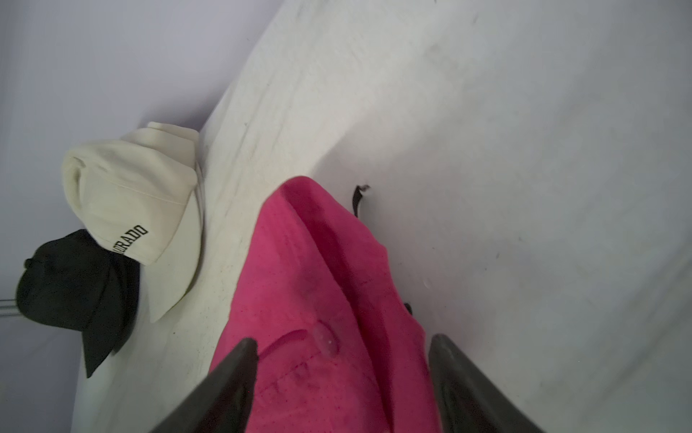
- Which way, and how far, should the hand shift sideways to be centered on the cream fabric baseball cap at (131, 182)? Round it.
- For the cream fabric baseball cap at (131, 182): 10in left.
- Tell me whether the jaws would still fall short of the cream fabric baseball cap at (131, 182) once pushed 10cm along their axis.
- yes
